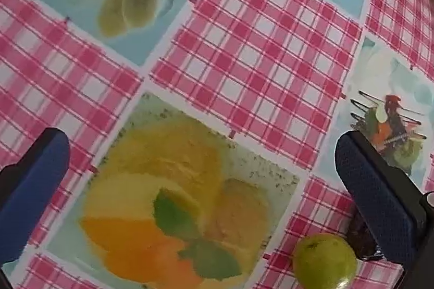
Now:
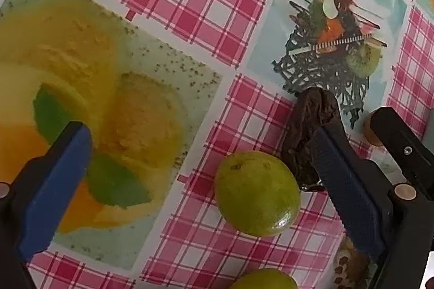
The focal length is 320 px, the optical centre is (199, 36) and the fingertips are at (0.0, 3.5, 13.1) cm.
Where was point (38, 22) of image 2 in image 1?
[157, 139]
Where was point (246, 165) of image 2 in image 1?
[320, 244]
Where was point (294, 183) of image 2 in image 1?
[353, 256]
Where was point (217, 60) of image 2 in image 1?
[296, 165]
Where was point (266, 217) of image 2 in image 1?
[332, 282]
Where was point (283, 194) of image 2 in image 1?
[344, 265]
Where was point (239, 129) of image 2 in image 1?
[311, 217]
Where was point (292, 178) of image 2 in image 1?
[352, 253]
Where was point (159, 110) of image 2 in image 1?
[252, 206]
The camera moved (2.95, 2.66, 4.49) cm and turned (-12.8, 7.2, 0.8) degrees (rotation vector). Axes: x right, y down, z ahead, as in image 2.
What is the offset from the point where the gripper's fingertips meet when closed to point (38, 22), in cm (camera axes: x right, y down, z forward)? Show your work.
Same point in image 1: (157, 139)
Lens distortion: too large to triangulate
Depth by eye ≈ 13.7 cm
Right of the camera ≈ -7.6 cm
Down from the camera ≈ -0.7 cm
Offset = (right, down, depth) - fingertips = (-7.6, -0.7, 13.7) - (0.0, 3.5, 13.1) = (-7.6, -4.2, 0.6) cm
If I closed now, would that point be between the fingertips? no
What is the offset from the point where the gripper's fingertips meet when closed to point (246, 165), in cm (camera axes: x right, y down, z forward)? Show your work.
Same point in image 1: (320, 244)
Lens distortion: too large to triangulate
Depth by eye ≈ 13.2 cm
Right of the camera ≈ 2.1 cm
Down from the camera ≈ 5.7 cm
Offset = (right, down, depth) - fingertips = (2.1, 5.7, 13.2) - (0.0, 3.5, 13.1) = (2.1, 2.2, 0.1) cm
If I closed now, would that point be between the fingertips? no
